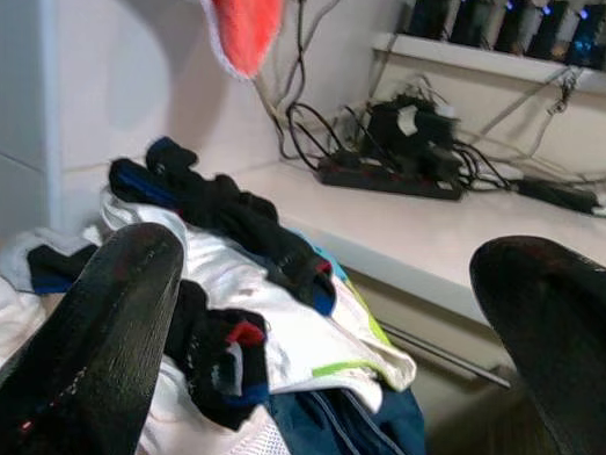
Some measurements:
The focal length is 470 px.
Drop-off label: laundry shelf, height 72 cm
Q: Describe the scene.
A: A pile of clothes, including white, black and dark blue items, sits in front of a pale counter. On the counter are a black power strip and a tangle of cables, with a row of dark objects on a shelf above. Two black gripper fingers frame the view, and something red hangs at the top.
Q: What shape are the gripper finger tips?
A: Rounded and tapered
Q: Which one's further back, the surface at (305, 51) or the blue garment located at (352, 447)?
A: The surface at (305, 51), it's more distant.
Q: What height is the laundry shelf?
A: The laundry shelf's height is 72 cm.
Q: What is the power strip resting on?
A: It is resting on a white or pale countertop.
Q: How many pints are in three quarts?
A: There are six pints in three quarts.
